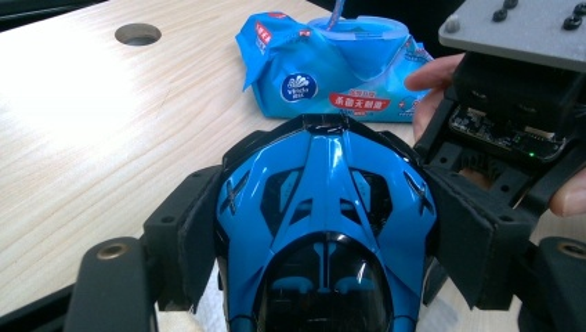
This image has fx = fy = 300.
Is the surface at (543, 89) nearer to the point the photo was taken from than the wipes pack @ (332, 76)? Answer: yep
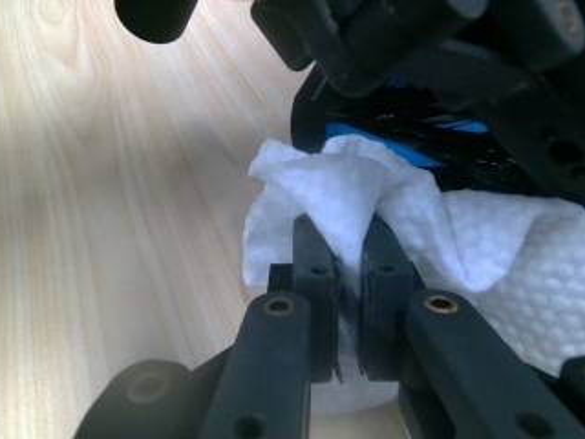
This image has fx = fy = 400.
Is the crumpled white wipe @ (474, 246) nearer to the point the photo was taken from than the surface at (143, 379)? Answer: nope
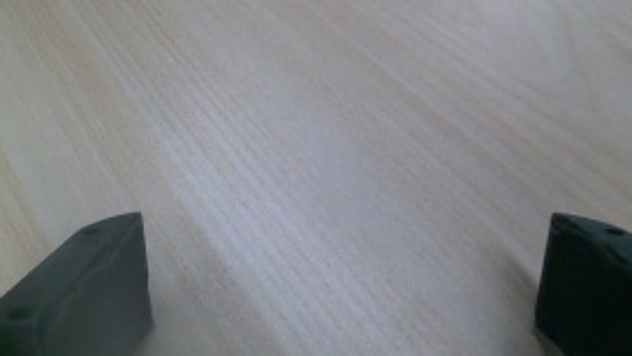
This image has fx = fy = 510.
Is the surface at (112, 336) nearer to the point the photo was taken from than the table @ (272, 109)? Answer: yep
